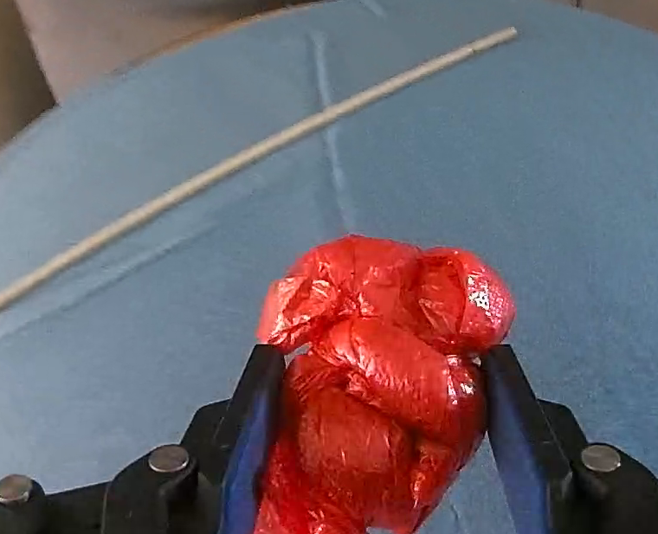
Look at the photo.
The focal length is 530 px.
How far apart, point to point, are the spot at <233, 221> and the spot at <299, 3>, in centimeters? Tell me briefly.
Somewhere around 49.2 centimetres.
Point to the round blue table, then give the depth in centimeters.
<596, 165>, 34.6 centimetres
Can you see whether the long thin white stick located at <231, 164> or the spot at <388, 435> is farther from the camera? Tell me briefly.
The long thin white stick located at <231, 164>, by depth.
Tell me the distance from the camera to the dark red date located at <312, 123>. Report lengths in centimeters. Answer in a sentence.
This image doesn't seem to have a dark red date in it.
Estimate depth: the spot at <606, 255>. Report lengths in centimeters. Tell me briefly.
It's 29.4 centimetres away.
